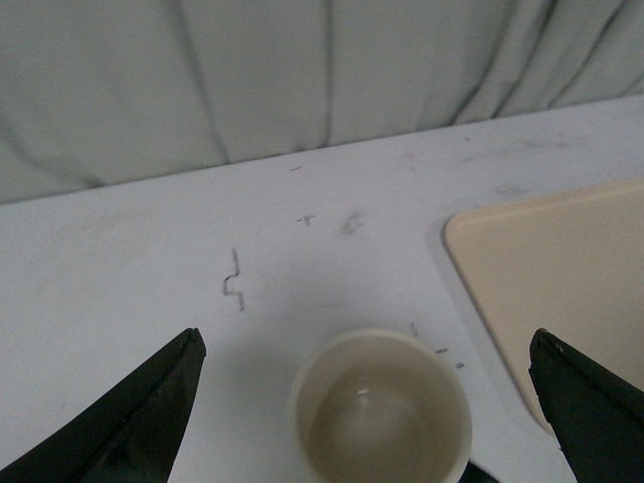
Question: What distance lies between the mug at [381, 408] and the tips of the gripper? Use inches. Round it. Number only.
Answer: 8

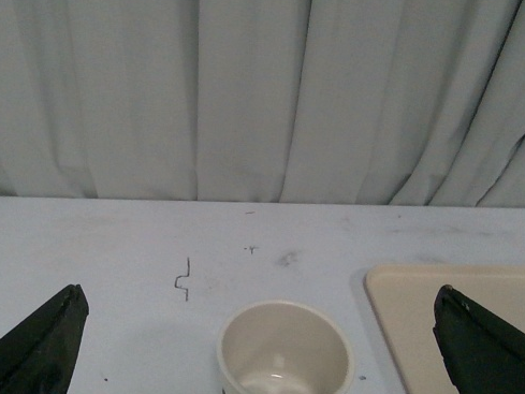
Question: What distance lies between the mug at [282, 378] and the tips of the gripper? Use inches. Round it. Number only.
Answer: 12

